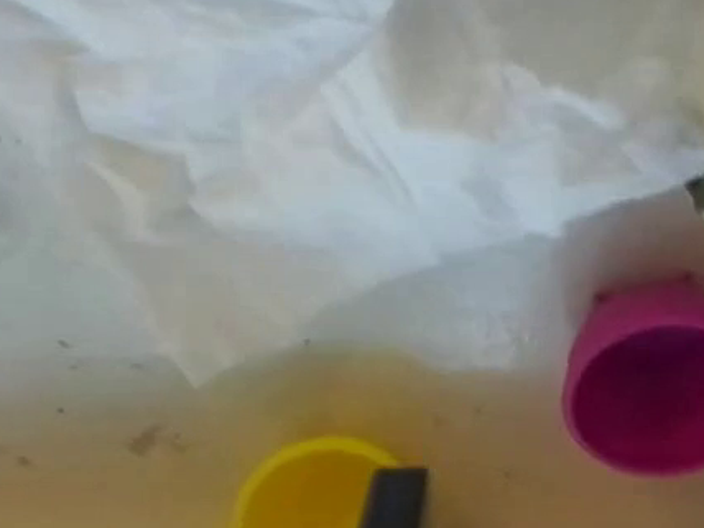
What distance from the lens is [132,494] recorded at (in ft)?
1.391

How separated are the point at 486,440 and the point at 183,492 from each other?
0.351 feet

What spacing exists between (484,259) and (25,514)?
7.60 inches

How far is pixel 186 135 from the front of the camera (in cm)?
33.9

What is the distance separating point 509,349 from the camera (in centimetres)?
37.4

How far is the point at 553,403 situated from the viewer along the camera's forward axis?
1.266ft

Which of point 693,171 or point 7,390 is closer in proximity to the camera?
point 693,171

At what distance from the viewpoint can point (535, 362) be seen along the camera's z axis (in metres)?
0.376

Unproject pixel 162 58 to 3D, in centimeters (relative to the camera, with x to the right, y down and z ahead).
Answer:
(-4.8, -5.2, 32.6)

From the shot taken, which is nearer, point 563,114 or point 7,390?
point 563,114

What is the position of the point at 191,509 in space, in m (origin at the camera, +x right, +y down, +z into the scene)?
(-0.055, 0.086, 0.426)

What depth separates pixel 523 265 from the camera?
1.166 feet

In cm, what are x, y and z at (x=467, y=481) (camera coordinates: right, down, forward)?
(4.0, 7.5, 41.0)

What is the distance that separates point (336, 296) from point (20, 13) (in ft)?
0.378

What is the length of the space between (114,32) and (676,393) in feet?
0.617

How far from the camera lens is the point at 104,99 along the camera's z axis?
335 millimetres

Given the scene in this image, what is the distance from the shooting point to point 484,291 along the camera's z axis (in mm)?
362

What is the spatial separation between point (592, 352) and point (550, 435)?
74 mm

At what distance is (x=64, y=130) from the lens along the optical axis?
342mm
